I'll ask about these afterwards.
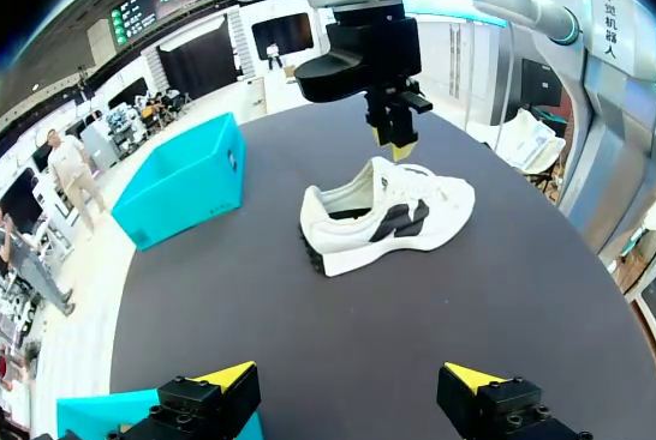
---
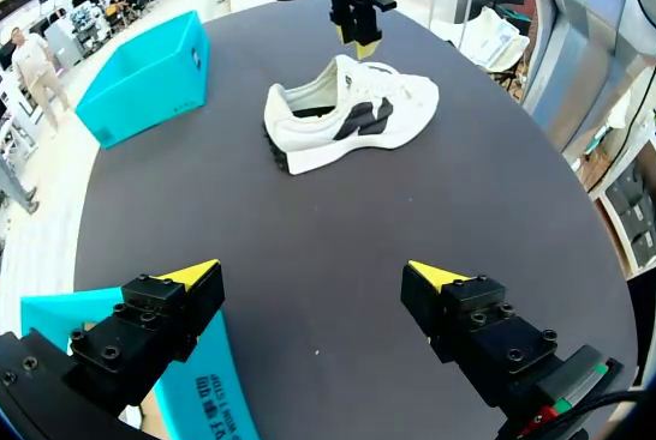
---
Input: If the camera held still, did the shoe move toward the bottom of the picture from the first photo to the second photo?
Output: no
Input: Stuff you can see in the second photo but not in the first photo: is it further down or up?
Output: down
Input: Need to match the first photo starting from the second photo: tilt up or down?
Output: up
